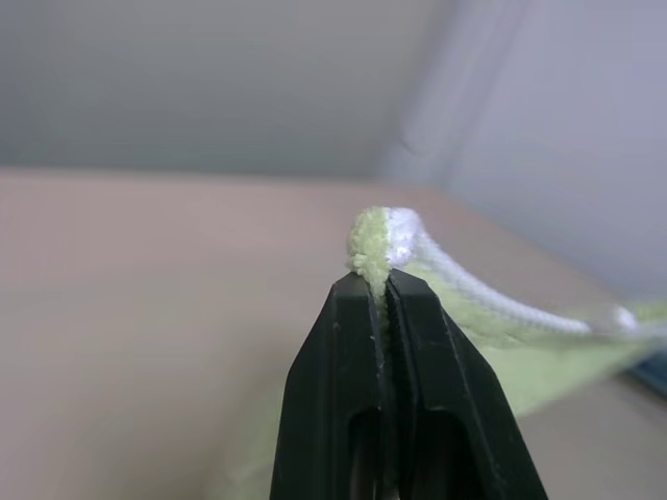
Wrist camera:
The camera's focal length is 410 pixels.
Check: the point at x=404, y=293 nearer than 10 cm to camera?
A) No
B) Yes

B)

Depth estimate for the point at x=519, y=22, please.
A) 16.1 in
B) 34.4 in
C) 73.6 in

B)

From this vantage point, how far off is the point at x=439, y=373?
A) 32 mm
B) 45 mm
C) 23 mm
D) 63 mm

D)

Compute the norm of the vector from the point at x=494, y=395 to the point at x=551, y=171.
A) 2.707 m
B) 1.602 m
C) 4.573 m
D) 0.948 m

D)

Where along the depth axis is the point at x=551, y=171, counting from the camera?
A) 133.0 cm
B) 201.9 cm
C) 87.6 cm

C)

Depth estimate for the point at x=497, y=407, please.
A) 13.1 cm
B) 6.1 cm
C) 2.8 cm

B)

